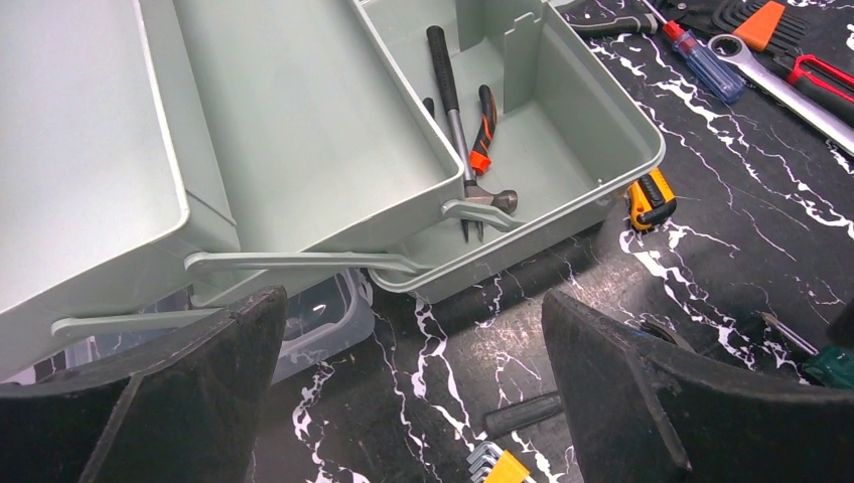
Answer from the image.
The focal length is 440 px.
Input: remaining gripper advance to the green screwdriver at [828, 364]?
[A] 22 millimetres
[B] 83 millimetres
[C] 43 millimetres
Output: C
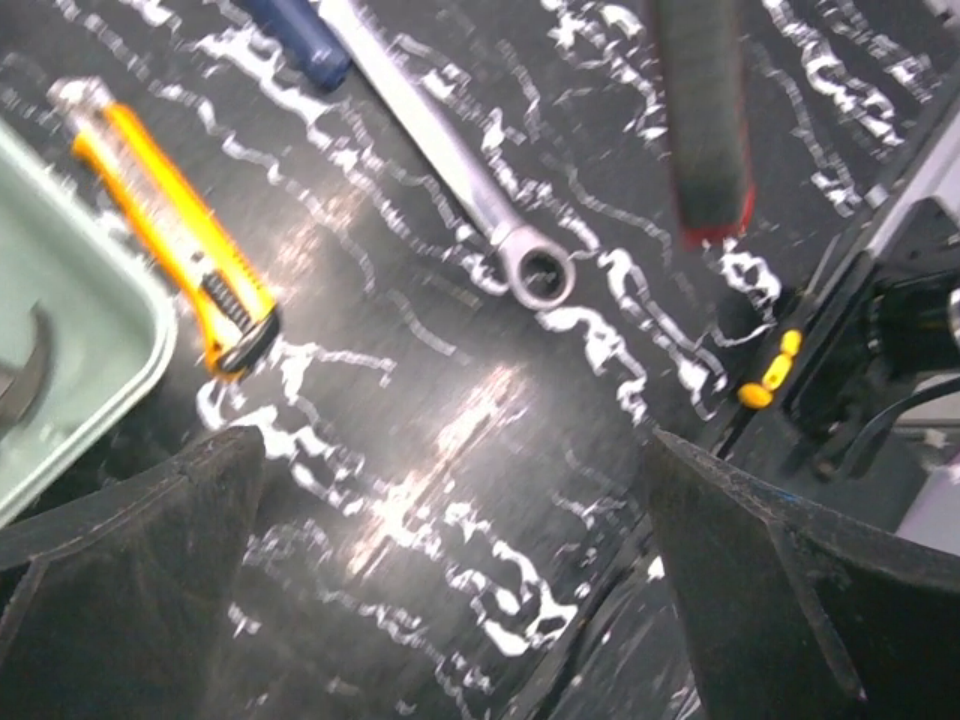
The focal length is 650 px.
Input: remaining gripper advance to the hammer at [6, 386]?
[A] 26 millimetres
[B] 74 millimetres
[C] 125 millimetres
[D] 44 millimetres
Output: B
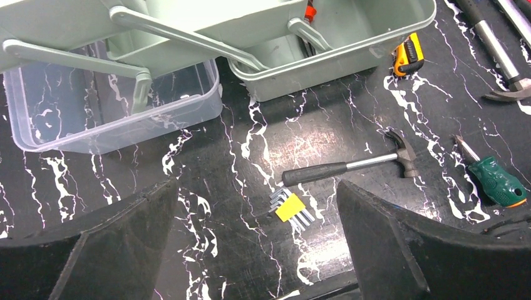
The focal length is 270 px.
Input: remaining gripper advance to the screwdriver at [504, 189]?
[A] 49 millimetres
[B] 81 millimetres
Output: B
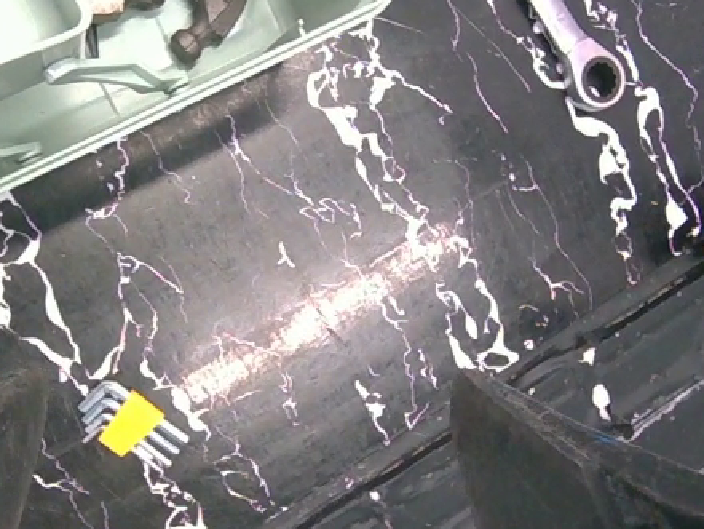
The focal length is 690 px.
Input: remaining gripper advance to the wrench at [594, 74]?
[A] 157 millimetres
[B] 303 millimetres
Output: B
